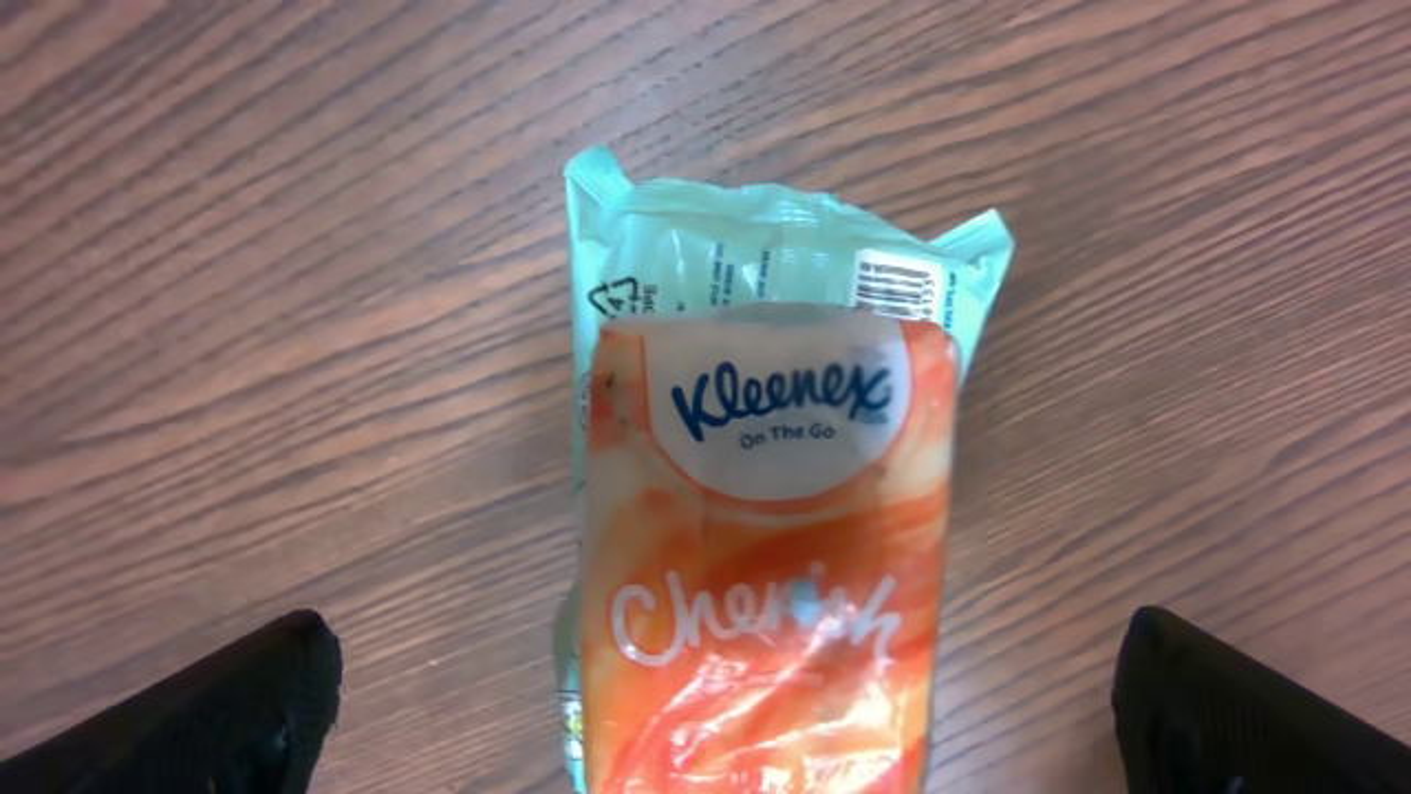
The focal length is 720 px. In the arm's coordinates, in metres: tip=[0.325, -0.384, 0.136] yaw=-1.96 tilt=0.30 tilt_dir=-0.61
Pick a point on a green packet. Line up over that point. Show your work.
Green packet: pixel (688, 245)
Spot straight below the gripper: (697, 630)
Error right in the image ≈ -0.001 m
Error up in the image ≈ 0.055 m
Image right, in the arm's axes = (cos(yaw), sin(yaw)) = (cos(-1.96), sin(-1.96)) = (-0.379, -0.925)
Image up, in the arm's axes = (-sin(yaw), cos(yaw)) = (0.925, -0.379)
Move = error right × image right + error up × image up = -0.001 × (-0.379, -0.925) + 0.055 × (0.925, -0.379) = (0.051, -0.020) m
Target = tip + move = (0.325, -0.384) + (0.051, -0.020) = (0.376, -0.404) m
Length of the move = √(0.051² + (-0.020)²) = 0.055 m
Lined up before the move (within 0.02 m)? 0.055 ≥ 0.02, so no
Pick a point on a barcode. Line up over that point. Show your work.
Barcode: pixel (898, 279)
Spot straight below the gripper: (697, 630)
Error right in the image ≈ 0.036 m
Error up in the image ≈ 0.049 m
Image right, in the arm's axes = (cos(yaw), sin(yaw)) = (cos(-1.96), sin(-1.96)) = (-0.379, -0.925)
Image up, in the arm's axes = (-sin(yaw), cos(yaw)) = (0.925, -0.379)
Move = error right × image right + error up × image up = 0.036 × (-0.379, -0.925) + 0.049 × (0.925, -0.379) = (0.032, -0.052) m
Target = tip + move = (0.325, -0.384) + (0.032, -0.052) = (0.357, -0.436) m
Length of the move = √(0.032² + (-0.052)²) = 0.061 m
Lined up before the move (within 0.02 m)? 0.061 ≥ 0.02, so no
